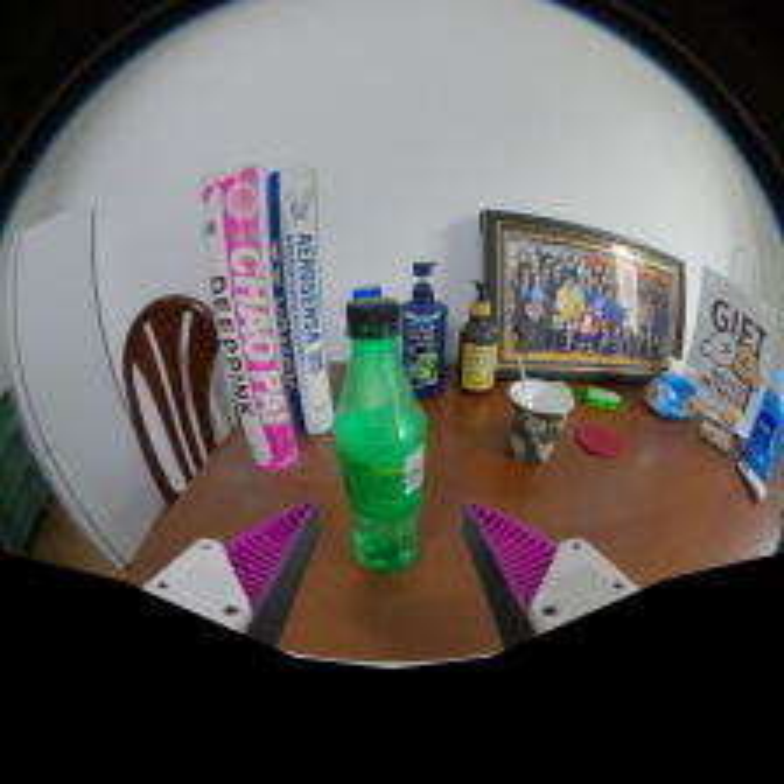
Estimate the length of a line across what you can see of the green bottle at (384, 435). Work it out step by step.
True size ≈ 5.5 cm
Edge pixels: (337, 435), (425, 435)
Size in pixels = 425 − 337 = 88 px
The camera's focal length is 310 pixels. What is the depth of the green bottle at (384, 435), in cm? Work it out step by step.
Depth = focal length × true size ÷ size in pixels = 310 × 5.5 ÷ 88 = 19.4 cm
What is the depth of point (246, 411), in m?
0.351
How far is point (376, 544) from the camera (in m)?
0.240
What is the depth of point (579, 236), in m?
0.500
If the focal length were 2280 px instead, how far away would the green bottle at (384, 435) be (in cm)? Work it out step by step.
Depth = focal length × true size ÷ size in pixels = 2280 × 5.5 ÷ 88 = 142.5 cm
